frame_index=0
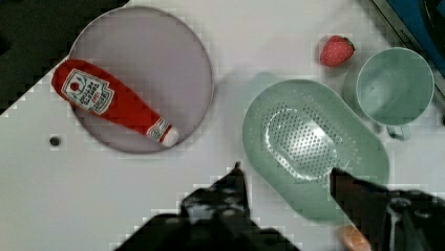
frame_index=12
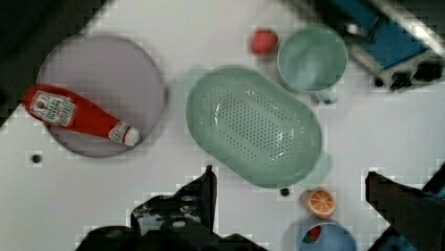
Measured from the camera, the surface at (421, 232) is 12.6 cm away.
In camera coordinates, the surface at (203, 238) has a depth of 9.5 cm.
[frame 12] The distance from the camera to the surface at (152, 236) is 10.3 cm.
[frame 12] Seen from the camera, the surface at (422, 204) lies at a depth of 12.6 cm.
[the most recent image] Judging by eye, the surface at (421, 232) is 12.6 cm from the camera.
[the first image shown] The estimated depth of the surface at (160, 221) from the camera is 10.5 cm.
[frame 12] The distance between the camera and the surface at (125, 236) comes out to 9.5 cm.
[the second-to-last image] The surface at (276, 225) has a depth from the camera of 56.5 cm.
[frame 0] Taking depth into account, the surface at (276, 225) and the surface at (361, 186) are 44.0 cm apart.
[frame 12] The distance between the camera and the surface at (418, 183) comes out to 63.6 cm.
